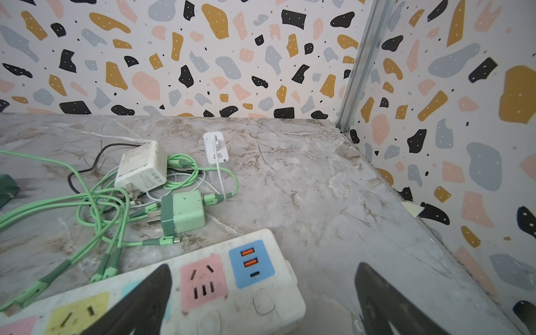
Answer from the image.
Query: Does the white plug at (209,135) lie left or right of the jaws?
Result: Left, that's it.
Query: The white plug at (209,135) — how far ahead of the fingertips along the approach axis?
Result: Approximately 19.6 cm.
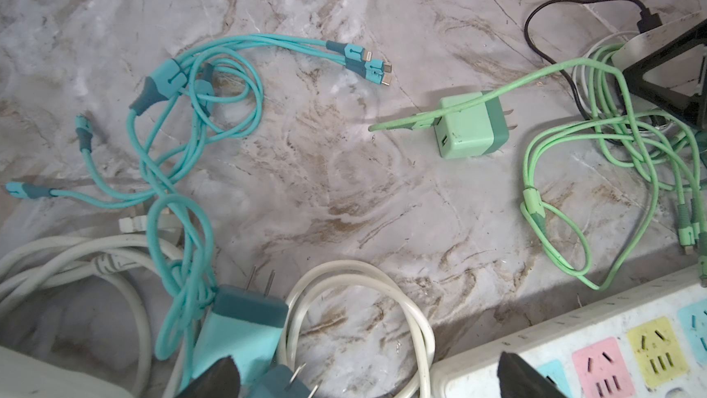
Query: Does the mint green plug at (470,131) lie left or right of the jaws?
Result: Right, that's it.
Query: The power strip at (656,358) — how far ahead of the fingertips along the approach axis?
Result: Approximately 5.5 cm.
